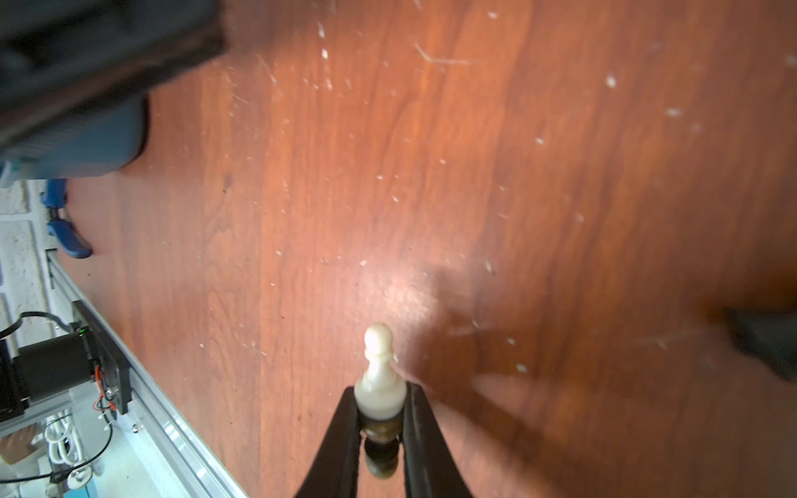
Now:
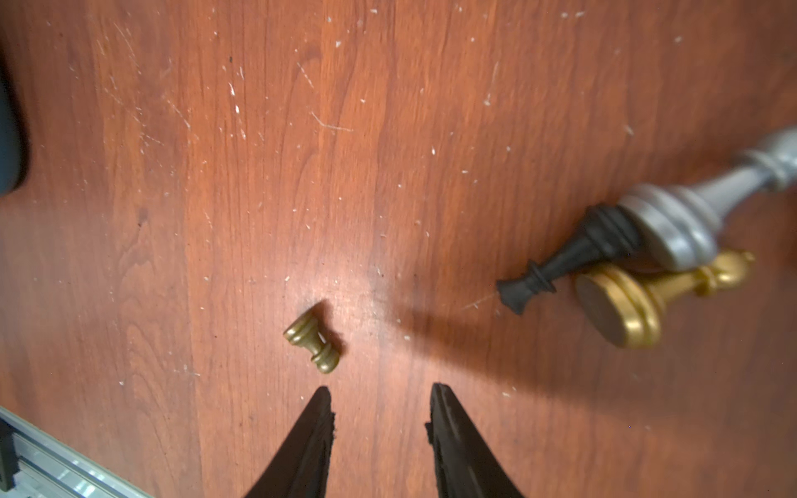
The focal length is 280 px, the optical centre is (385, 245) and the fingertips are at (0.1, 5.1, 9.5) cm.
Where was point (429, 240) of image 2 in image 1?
[583, 226]
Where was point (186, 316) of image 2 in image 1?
[257, 291]
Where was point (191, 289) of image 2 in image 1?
[264, 263]
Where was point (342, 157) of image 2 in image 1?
[451, 102]
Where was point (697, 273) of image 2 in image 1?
out of view
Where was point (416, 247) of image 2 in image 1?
[557, 237]
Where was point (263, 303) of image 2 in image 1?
[333, 288]
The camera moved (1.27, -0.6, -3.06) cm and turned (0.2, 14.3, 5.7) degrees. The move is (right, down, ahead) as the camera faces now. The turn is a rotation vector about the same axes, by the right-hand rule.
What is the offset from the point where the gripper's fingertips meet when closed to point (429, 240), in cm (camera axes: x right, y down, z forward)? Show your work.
In image 1: (583, 226)
Lens distortion: small
Corrected for the turn = (583, 226) rotated by (-0.2, -14.3, -5.7) degrees = (490, 215)
Parallax in x = 490 − 429 = 61 px
Pixels from centre = 490 − 385 = 105 px
Depth = (focal length × move right − pixels from centre × move ahead) / parallax = (280 × 1.27 − 105 × (-3.06)) / 61 = (355.6 − (-321.3)) / 61 = 676.9 / 61 = 11.1 cm
Right of the camera = (x − centre x) × depth / focal length = (429 − 385) × 11.1 / 280 = 1.7 cm
Down from the camera = (y − centre y) × depth / focal length = (240 − 245) × 11.1 / 280 = -0.2 cm
Offset = (right, down, depth) − fingertips = (1.7, -0.2, 11.1) − (0.1, 5.1, 9.5) = (1.6, -5.3, 1.6) cm
Between the fingers? no
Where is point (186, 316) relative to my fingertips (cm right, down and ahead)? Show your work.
In image 1: (257, 291)
Lens distortion: small
Corrected for the turn = (257, 291) rotated by (-0.2, -14.3, -5.7) degrees = (166, 318)
Parallax in x = 166 − 186 = -20 px
Pixels from centre = 166 − 385 = -219 px
Depth = (focal length × move right − pixels from centre × move ahead) / parallax = (280 × 1.27 − (-219) × (-3.06)) / (-20) = (355.6 − 670.14) / (-20) = -314.54 / (-20) = 15.7 cm
Right of the camera ≈ -11.2 cm
Down from the camera ≈ 3.8 cm
Offset = (right, down, depth) − fingertips = (-11.2, 3.8, 15.7) − (0.1, 5.1, 9.5) = (-11.3, -1.3, 6.2) cm
Between the fingers? no
